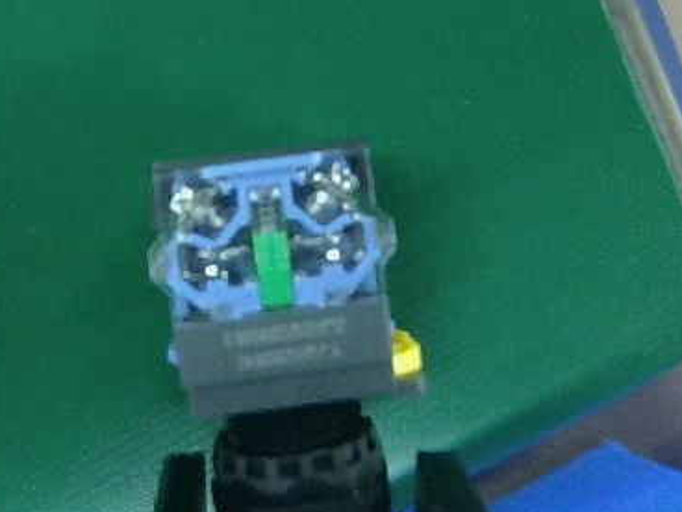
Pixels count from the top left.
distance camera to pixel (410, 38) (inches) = 6.1
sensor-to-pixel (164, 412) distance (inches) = 6.6
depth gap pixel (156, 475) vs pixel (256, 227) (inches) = 1.3
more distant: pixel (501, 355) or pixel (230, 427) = pixel (501, 355)
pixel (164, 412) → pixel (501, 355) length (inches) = 2.6
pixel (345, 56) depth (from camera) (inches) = 6.1
